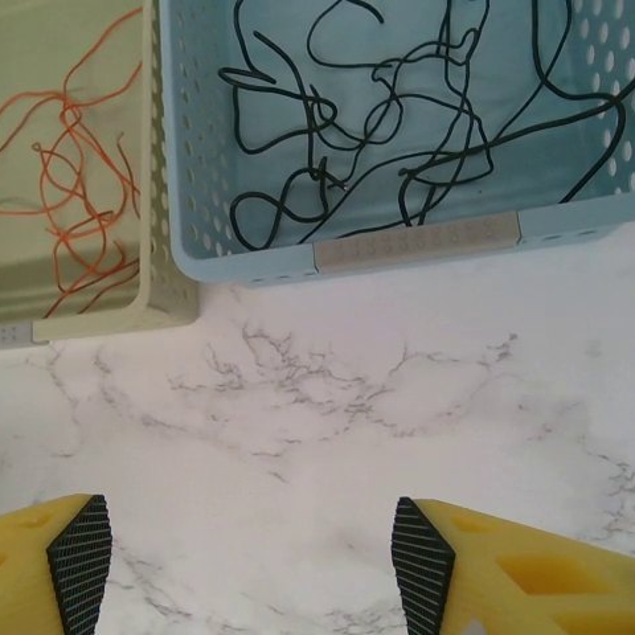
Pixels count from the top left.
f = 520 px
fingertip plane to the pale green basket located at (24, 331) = 160 mm
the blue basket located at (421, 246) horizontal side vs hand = right
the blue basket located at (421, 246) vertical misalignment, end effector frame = up: 9 mm
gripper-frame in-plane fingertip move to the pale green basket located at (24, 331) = left: 113 mm, down: 44 mm
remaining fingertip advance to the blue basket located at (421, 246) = 131 mm
